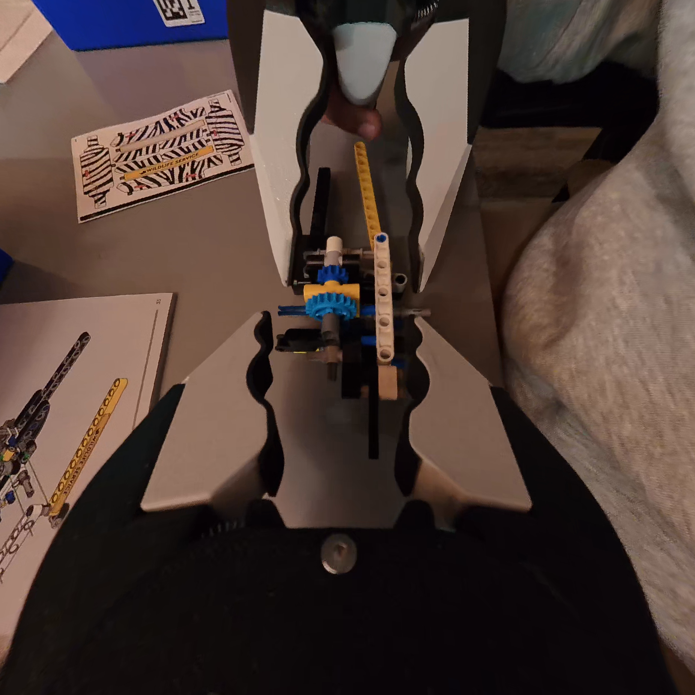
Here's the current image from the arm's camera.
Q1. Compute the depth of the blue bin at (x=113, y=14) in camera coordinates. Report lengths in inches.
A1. 11.4 inches

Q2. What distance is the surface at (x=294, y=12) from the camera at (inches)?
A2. 4.5 inches

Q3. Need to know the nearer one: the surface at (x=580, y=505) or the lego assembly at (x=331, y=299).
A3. The surface at (x=580, y=505)

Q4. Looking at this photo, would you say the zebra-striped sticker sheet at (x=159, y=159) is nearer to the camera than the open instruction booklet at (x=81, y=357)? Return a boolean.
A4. False

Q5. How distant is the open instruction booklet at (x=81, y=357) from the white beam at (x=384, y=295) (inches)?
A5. 7.3 inches

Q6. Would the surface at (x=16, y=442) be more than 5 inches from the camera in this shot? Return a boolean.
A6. True

